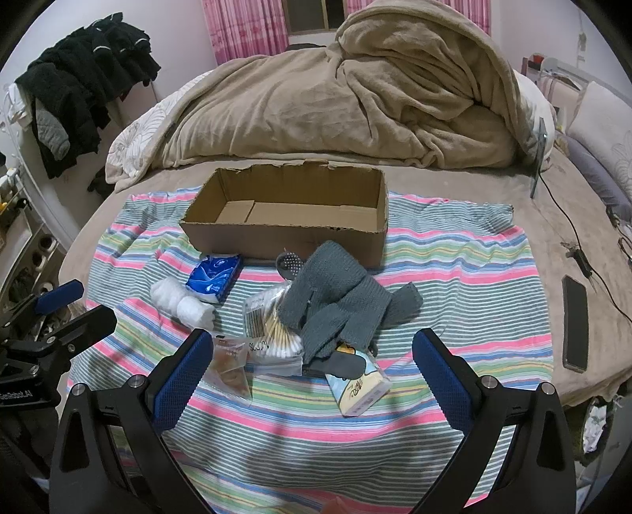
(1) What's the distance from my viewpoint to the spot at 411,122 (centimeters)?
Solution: 42.7 centimeters
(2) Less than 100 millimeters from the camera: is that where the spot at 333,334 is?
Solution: No
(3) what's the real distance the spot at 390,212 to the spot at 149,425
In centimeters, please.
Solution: 36.6 centimeters
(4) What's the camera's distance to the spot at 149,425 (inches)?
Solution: 1.8 inches
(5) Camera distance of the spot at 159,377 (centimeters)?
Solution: 6.8 centimeters
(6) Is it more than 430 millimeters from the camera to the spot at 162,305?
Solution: No
